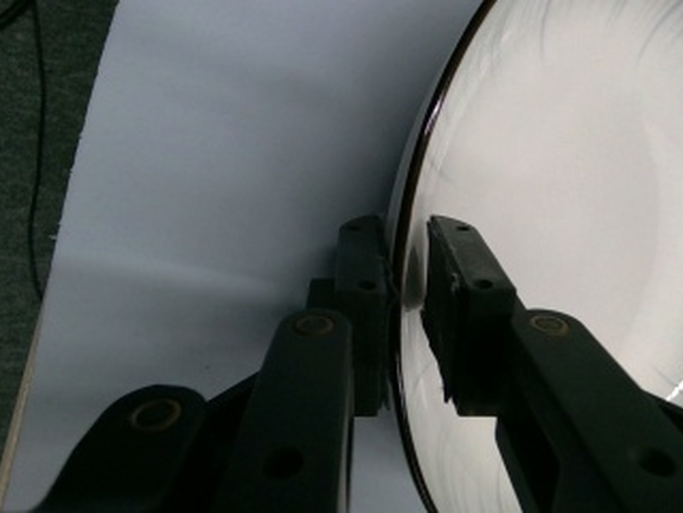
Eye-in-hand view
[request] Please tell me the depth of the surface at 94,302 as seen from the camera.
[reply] approximately 0.098 m
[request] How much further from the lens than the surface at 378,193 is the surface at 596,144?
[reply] approximately 0.031 m
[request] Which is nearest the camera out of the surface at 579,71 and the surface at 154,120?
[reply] the surface at 154,120
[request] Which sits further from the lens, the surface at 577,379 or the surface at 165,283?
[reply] the surface at 165,283
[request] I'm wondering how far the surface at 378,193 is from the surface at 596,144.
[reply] approximately 0.083 m
